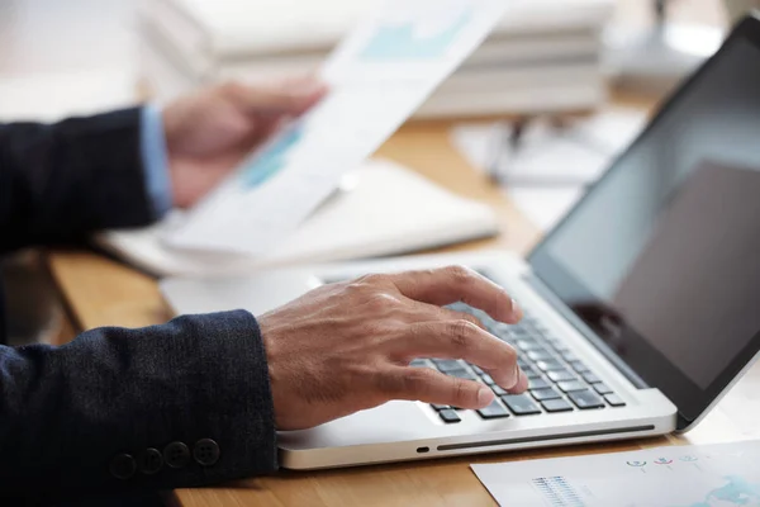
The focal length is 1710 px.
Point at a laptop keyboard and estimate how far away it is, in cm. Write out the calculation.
Location: (538, 366)
Edge pixels: (412, 361), (620, 397)
Size in pixels = sqrt((620 - 412)^2 + (397 - 361)^2) = 211 px
Physical size ≈ 12.7 cm
Distance from the camera = focal length * physical size / size in pixels = 1710 * 12.7 / 211 = 102.9 cm
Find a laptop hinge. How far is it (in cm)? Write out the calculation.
Location: (584, 330)
Edge pixels: (527, 274), (647, 388)
Size in pixels = sqrt((647 - 527)^2 + (388 - 274)^2) = 166 px
Physical size ≈ 10.8 cm
Distance from the camera = focal length * physical size / size in pixels = 1710 * 10.8 / 166 = 111.3 cm
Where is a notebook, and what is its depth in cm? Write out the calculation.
Location: (331, 231)
Edge pixels: (95, 242), (490, 208)
Size in pixels = sqrt((490 - 95)^2 + (242 - 208)^2) = 396 px
Physical size ≈ 29.6 cm
Distance from the camera = focal length * physical size / size in pixels = 1710 * 29.6 / 396 = 127.8 cm
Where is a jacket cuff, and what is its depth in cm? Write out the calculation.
Location: (108, 167)
Edge pixels: (91, 117), (128, 226)
Size in pixels = sqrt((128 - 91)^2 + (226 - 117)^2) = 115 px
Physical size ≈ 8.8 cm
Distance from the camera = focal length * physical size / size in pixels = 1710 * 8.8 / 115 = 130.9 cm
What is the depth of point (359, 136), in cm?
114.1
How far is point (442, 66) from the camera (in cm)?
114.5
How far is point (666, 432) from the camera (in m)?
1.000
